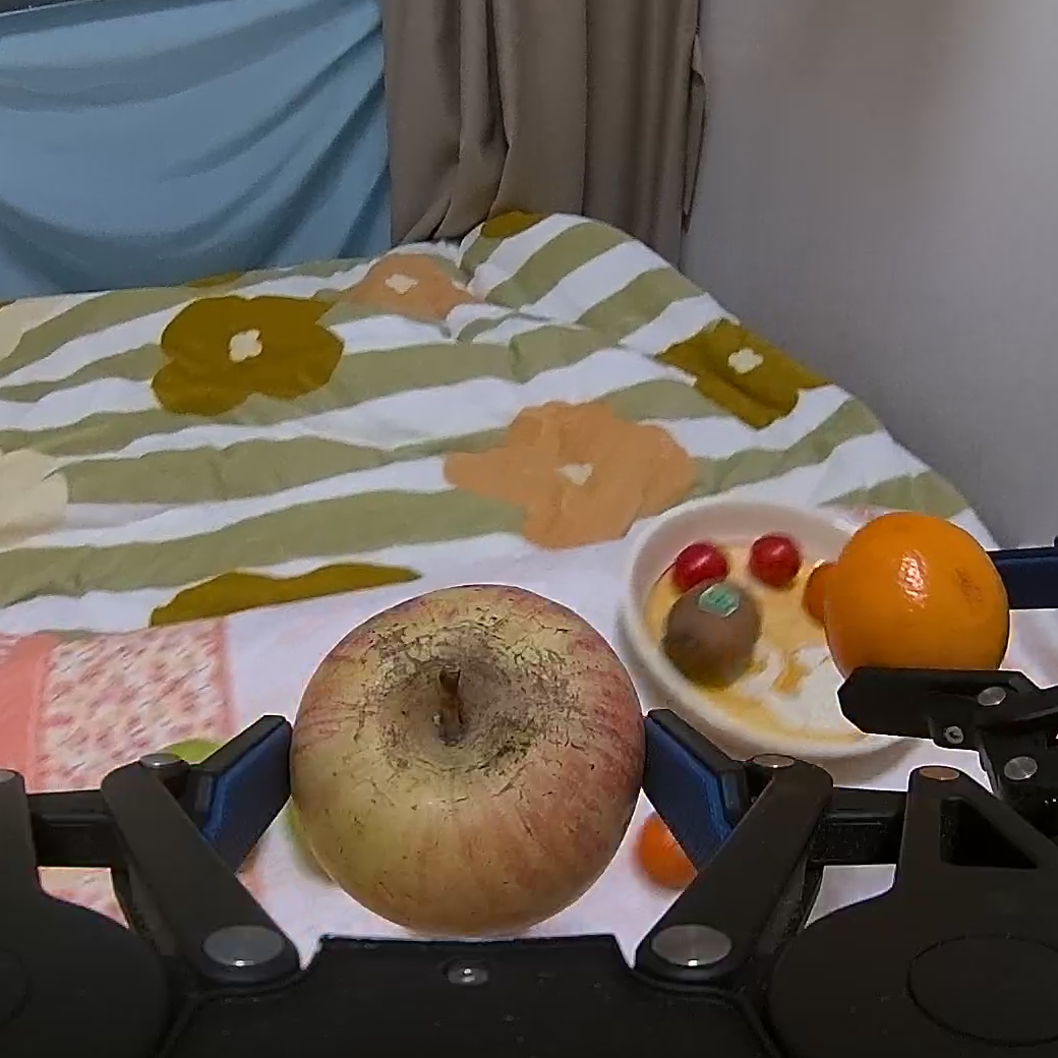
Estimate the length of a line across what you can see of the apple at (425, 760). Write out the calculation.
Real span ≈ 6.3 cm
Opposite edges: (291, 760), (643, 760)
Apparent span = 643 − 291 = 352 px
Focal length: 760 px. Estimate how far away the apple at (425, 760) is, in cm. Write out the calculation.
Distance = focal length × real span ÷ apparent span = 760 × 6.3 ÷ 352 = 13.6 cm
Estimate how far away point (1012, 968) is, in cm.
4.7
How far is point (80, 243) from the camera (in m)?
1.256
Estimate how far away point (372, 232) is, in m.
1.489
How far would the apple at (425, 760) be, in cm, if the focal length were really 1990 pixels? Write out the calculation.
Distance = focal length × real span ÷ apparent span = 1990 × 6.3 ÷ 352 = 35.6 cm
